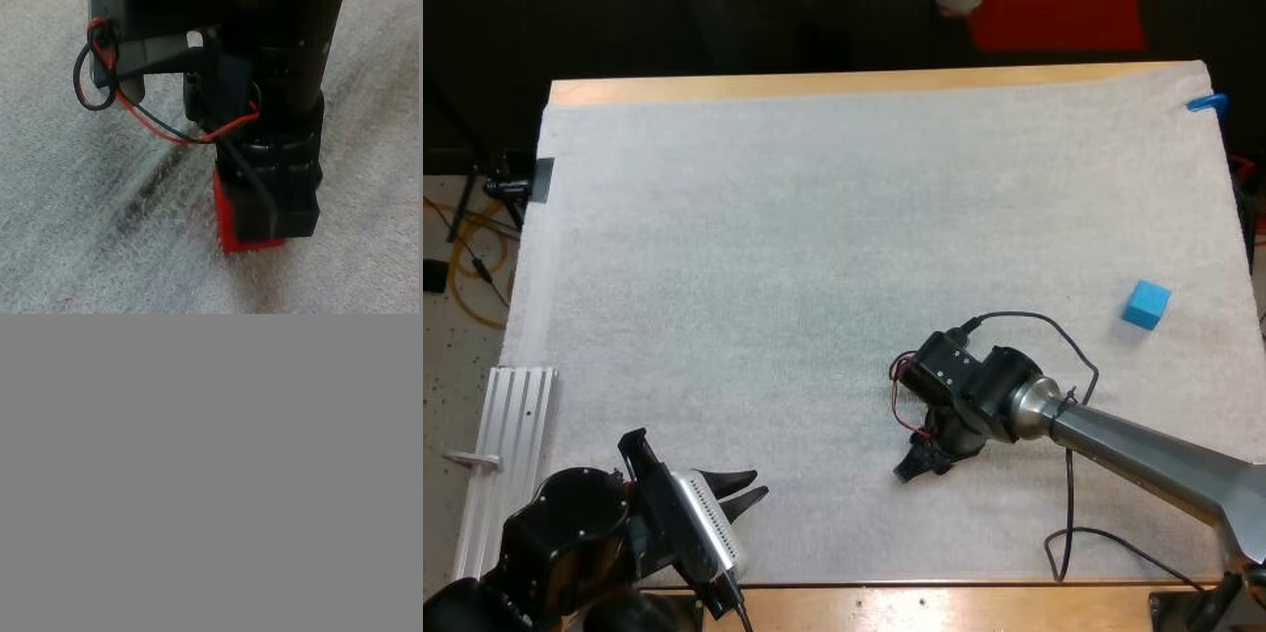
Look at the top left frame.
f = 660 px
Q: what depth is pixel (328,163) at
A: Along the camera's viewing axis, pixel (328,163) is 11.8 inches out.
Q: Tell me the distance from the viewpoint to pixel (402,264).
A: From where the picture was taken, pixel (402,264) is about 10.7 inches away.
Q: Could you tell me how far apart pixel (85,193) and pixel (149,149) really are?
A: Taking depth into account, pixel (85,193) and pixel (149,149) are 1.4 inches apart.
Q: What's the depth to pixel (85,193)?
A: Looking through the camera, pixel (85,193) is about 11.3 inches away.
